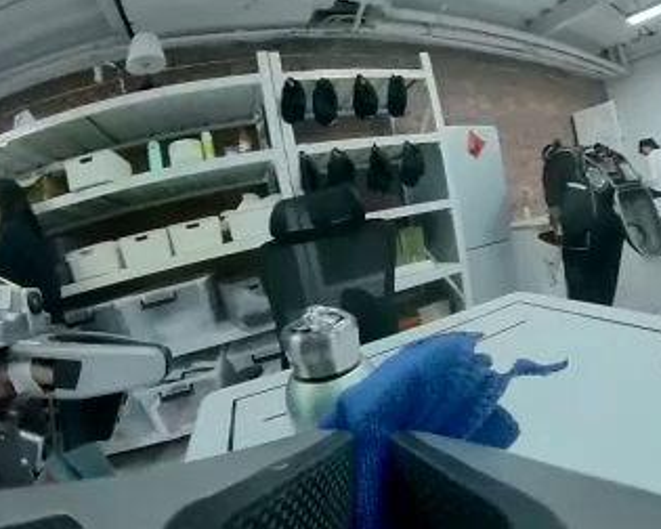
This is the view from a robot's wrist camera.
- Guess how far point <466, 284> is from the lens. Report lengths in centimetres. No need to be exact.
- 192 centimetres.
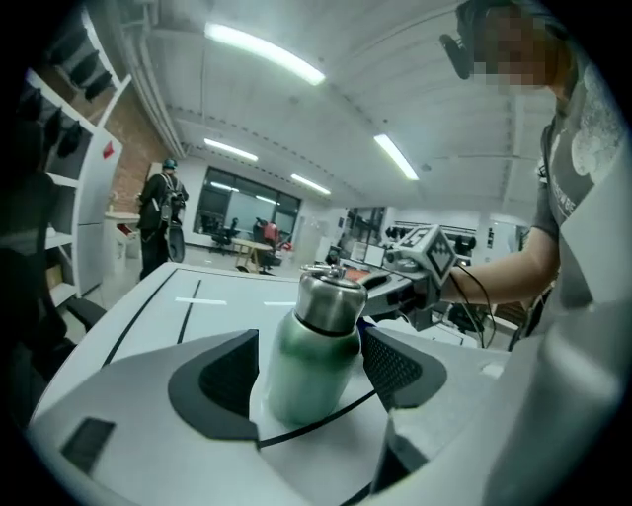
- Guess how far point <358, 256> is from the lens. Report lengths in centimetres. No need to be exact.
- 316 centimetres.
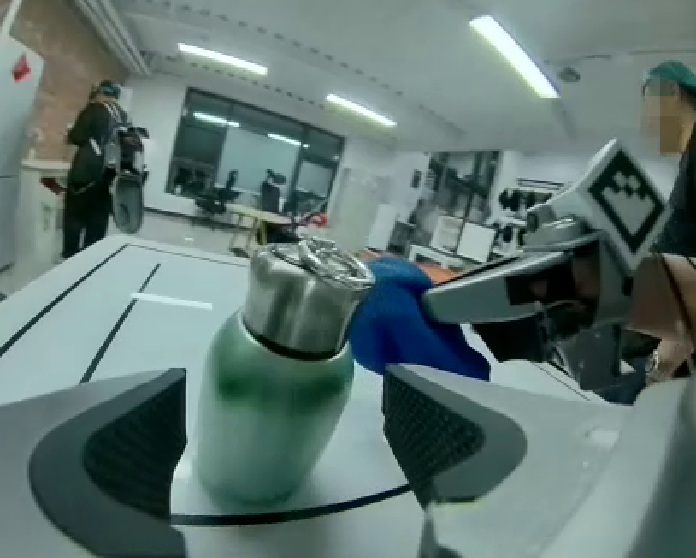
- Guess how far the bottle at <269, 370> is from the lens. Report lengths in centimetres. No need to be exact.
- 10 centimetres.
